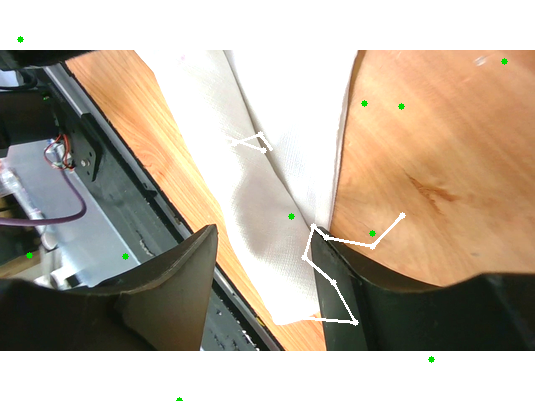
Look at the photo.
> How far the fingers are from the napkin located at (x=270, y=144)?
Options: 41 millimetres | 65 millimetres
65 millimetres
